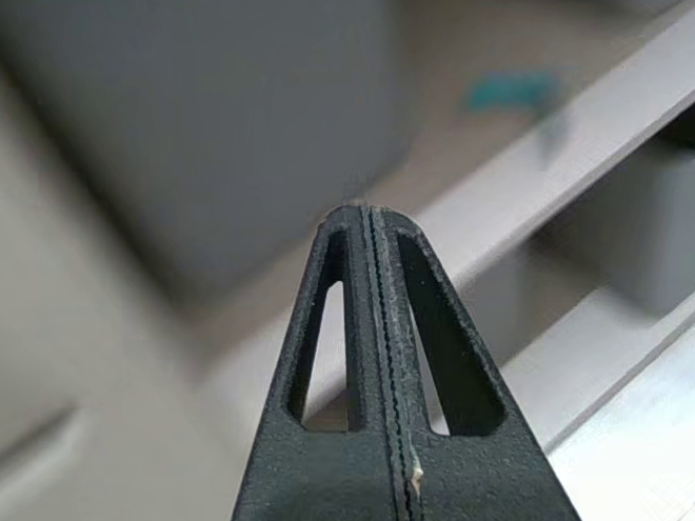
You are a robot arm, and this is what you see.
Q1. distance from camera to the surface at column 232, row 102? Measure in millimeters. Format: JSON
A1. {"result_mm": 416}

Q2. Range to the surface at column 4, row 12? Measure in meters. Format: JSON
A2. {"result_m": 0.300}

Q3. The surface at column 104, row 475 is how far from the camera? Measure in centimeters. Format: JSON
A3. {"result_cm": 35.4}

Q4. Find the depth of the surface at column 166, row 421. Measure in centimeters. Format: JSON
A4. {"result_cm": 36.1}

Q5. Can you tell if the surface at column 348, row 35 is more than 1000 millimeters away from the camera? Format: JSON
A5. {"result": false}

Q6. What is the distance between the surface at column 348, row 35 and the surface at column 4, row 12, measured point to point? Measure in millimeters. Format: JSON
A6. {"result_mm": 219}

